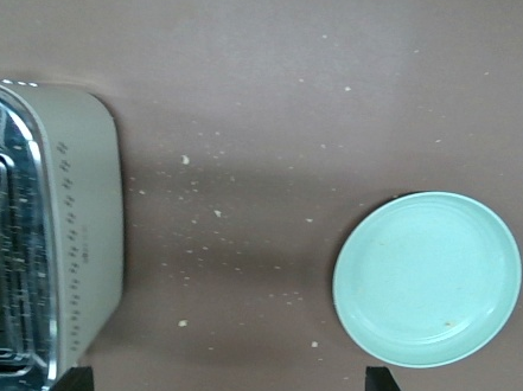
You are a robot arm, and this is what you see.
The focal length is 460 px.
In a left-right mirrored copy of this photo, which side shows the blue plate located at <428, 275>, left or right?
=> left
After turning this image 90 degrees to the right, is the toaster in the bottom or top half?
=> top
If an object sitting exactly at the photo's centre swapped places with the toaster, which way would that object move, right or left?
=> left
